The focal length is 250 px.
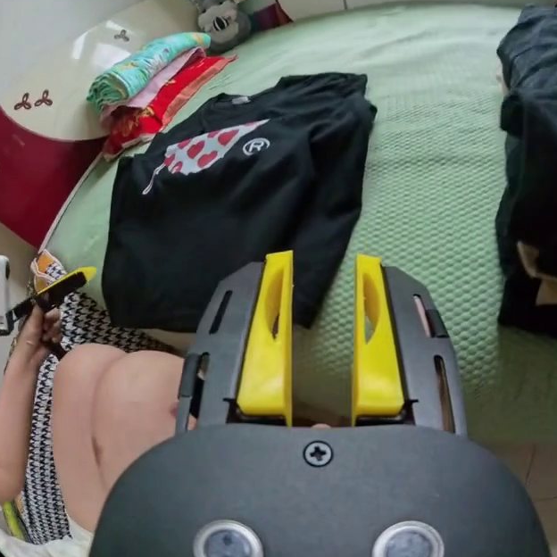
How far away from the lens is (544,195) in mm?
61

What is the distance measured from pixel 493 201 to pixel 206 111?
0.595 metres

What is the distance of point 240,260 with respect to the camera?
0.913 feet

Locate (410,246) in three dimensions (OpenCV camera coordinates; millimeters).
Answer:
(113, -27, 194)

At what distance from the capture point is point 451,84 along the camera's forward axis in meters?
0.247

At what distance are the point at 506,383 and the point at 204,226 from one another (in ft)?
1.224

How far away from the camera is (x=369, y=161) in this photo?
0.856 ft

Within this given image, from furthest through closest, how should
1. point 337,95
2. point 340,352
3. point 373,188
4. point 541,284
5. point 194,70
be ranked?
point 194,70 > point 337,95 > point 373,188 > point 340,352 > point 541,284

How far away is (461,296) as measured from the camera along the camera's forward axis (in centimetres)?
15.5

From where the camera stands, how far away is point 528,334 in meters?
0.116

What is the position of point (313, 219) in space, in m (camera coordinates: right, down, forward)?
(0.036, -0.062, 0.255)

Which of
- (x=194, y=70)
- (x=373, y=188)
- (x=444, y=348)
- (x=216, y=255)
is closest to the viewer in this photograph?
(x=444, y=348)

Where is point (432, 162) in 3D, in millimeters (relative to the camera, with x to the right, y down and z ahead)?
(163, -127, 217)

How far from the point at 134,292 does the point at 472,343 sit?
1.452 ft

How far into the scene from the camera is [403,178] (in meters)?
0.230

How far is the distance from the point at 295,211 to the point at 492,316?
21.4 centimetres

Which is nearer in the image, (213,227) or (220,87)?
(213,227)

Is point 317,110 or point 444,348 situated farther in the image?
point 317,110

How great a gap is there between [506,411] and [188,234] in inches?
16.27

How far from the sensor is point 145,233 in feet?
1.374

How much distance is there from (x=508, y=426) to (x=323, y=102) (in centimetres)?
49.9

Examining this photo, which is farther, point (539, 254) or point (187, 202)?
point (187, 202)

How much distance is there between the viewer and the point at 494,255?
149 millimetres
